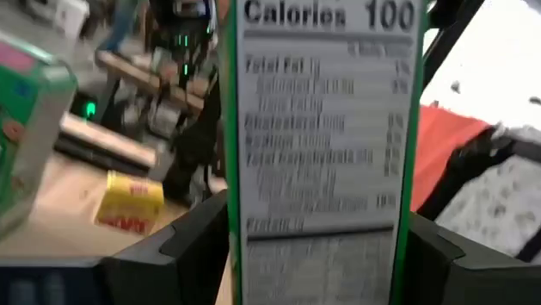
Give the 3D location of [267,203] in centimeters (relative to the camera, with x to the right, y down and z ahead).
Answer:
(-0.1, 1.1, 6.2)

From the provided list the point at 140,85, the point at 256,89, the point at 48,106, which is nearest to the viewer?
the point at 256,89

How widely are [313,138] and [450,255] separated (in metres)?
0.039

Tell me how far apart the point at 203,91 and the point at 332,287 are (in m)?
1.867

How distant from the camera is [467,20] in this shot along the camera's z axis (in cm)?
52.0

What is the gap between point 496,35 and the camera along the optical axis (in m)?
2.631

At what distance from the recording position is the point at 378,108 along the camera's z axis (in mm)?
60

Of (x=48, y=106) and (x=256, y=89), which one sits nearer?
(x=256, y=89)

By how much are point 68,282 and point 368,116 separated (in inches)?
2.31

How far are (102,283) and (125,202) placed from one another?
14.05 inches

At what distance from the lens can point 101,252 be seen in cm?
22.1

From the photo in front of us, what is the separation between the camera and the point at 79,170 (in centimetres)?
53.1

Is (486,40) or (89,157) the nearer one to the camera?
(89,157)

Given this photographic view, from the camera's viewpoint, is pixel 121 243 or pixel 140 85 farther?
pixel 140 85

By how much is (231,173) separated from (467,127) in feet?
10.801

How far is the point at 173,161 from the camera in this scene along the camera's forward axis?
2.007 ft

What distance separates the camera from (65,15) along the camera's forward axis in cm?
463.3

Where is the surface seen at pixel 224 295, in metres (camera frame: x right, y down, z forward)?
(-0.041, 0.126, 0.245)

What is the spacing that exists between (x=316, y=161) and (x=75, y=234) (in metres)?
0.241

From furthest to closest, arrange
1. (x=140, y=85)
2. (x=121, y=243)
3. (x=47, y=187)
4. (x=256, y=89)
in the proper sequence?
(x=140, y=85) → (x=47, y=187) → (x=121, y=243) → (x=256, y=89)

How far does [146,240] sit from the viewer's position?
65 millimetres

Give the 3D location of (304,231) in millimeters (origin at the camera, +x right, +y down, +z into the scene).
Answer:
(8, 18, 64)

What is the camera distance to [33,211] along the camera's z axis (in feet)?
0.729
